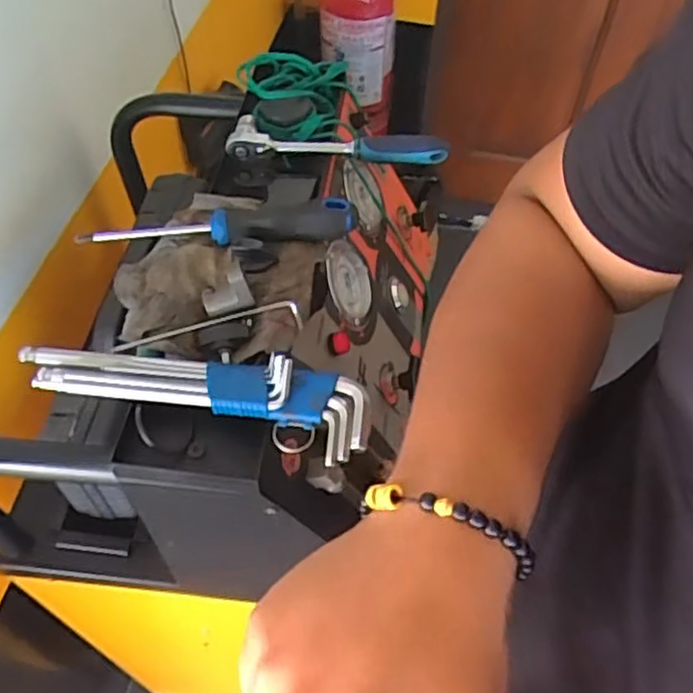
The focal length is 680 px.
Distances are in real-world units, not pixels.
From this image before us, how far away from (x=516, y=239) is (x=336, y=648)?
22.6 centimetres

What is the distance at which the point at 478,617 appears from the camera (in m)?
0.243

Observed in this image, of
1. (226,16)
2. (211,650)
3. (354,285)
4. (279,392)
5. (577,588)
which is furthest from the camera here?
(226,16)

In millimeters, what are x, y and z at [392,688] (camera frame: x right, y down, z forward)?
(15, 109, 224)

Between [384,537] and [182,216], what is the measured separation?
341 millimetres

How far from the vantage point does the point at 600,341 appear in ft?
1.213

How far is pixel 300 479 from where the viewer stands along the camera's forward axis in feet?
1.575

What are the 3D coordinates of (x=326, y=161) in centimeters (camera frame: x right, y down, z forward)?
(-1.7, -16.0, 58.4)

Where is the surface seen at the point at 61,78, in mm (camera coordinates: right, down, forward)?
(-419, -395, 1002)

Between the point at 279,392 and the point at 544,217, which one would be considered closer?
the point at 544,217

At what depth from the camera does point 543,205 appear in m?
0.371

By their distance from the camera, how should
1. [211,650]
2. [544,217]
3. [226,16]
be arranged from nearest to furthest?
[544,217] → [211,650] → [226,16]

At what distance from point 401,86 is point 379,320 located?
107.1cm

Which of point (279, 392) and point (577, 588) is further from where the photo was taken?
point (279, 392)

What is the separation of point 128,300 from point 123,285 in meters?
0.011

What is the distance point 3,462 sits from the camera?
1.511ft

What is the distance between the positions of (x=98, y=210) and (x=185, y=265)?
355 mm

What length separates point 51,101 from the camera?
104.1cm

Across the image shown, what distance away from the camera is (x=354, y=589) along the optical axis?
0.250 metres

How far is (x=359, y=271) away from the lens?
1.996ft

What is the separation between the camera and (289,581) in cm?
26.6

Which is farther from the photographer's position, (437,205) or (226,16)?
(437,205)

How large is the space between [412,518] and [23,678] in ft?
3.339
